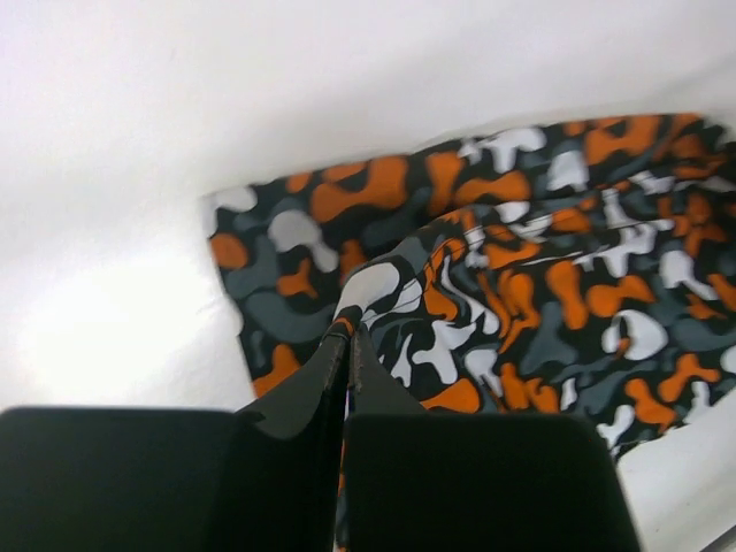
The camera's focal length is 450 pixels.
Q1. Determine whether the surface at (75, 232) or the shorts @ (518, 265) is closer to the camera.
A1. The surface at (75, 232)

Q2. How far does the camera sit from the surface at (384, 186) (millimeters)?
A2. 307 millimeters

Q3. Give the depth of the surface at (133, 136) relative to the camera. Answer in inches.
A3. 11.0 inches

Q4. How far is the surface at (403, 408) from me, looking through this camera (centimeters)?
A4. 8.1 centimeters

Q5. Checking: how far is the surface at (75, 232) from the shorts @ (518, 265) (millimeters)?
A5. 293 millimeters

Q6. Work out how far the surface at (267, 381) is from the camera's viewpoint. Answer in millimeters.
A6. 297 millimeters

